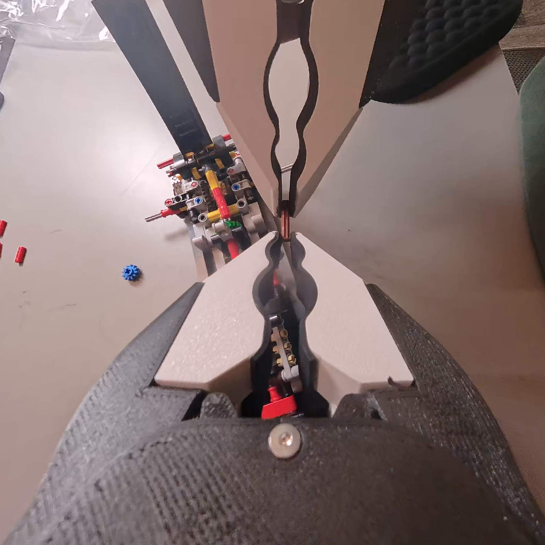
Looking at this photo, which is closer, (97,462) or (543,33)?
(97,462)

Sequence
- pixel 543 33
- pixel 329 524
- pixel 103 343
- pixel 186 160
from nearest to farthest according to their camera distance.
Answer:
pixel 329 524 → pixel 186 160 → pixel 103 343 → pixel 543 33

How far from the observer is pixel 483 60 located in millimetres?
230

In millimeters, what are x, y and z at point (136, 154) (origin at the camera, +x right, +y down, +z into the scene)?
(-137, -122, 273)

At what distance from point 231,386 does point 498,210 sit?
0.791 feet

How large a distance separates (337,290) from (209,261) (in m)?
0.156

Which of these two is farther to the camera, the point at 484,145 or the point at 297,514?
the point at 484,145

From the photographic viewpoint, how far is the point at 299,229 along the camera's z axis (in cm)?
22.2

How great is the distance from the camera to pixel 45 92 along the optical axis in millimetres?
320

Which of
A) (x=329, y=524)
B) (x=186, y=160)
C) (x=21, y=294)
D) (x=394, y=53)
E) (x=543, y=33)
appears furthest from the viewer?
(x=543, y=33)

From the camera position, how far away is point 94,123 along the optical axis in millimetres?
294

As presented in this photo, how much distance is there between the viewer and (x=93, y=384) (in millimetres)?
221

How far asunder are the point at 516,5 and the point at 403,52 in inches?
4.47

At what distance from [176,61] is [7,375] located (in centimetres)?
35.0

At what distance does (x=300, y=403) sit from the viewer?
18.7cm

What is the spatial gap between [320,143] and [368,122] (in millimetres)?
162

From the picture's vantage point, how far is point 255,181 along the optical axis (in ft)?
0.442

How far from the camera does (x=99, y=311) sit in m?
0.236

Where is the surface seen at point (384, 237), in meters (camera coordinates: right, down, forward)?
(0.091, -0.030, 0.208)

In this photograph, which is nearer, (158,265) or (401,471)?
(401,471)

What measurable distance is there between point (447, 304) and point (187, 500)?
0.662ft

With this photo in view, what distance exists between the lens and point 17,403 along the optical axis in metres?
0.228

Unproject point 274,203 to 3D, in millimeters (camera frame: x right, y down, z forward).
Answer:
(2, -37, 139)
